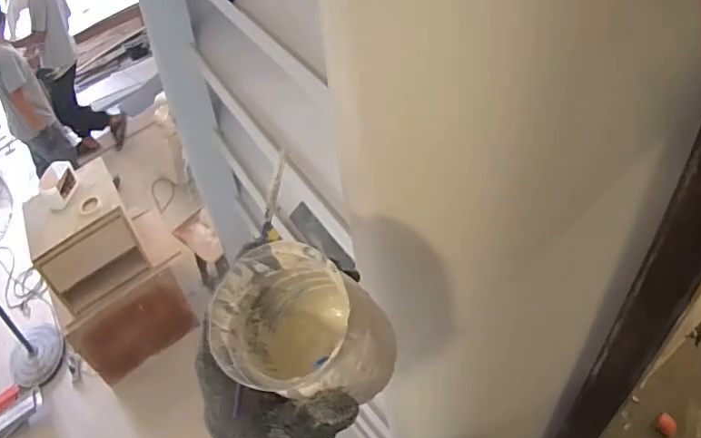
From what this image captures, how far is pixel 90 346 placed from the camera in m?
2.189

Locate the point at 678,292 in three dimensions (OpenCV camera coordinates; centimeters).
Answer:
(46.2, 10.3, 68.7)

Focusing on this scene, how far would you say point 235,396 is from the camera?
316mm

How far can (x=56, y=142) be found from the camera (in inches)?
102.55

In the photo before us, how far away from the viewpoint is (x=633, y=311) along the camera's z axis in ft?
2.518

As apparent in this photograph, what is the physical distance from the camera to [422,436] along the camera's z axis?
2.505 ft

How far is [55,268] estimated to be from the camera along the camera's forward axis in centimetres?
187.2

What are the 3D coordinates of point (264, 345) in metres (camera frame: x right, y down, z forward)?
(-0.056, 0.077, 0.339)

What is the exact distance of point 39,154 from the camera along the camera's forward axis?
269.7cm

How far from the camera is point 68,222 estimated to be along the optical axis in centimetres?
193.6

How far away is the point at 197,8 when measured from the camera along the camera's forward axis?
1.246m
